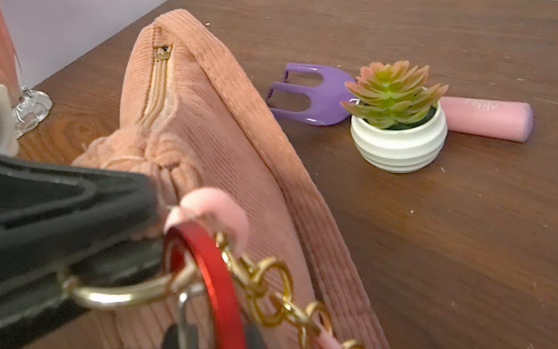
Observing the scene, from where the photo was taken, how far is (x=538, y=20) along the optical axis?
445mm

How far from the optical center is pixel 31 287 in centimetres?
8.2

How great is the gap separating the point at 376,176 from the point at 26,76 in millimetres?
567

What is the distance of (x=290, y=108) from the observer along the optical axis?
42.3 cm

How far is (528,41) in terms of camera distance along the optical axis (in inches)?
16.75

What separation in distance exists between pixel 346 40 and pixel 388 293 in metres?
0.31

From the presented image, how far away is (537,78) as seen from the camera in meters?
0.39

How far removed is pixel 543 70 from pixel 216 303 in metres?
0.40

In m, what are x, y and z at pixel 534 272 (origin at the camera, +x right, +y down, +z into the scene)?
(0.135, 0.046, 0.270)

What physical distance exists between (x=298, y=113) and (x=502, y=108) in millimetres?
153

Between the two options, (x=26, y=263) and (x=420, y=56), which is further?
(x=420, y=56)

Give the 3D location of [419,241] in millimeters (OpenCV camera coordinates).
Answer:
(86, 36, 298)

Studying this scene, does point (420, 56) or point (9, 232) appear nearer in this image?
point (9, 232)

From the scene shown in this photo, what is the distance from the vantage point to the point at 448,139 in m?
0.35

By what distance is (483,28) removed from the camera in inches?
18.00

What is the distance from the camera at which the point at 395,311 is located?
0.898 feet

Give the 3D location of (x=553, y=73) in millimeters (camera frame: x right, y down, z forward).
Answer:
(222, -82, 385)

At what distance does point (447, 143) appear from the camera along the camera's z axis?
0.35 meters

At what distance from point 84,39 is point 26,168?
2.149ft

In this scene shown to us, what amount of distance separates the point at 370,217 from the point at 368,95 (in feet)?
0.26

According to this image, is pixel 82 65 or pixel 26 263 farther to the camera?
pixel 82 65

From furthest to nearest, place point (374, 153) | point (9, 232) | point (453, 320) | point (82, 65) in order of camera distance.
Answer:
point (82, 65)
point (374, 153)
point (453, 320)
point (9, 232)

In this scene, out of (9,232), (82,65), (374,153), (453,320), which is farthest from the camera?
(82,65)
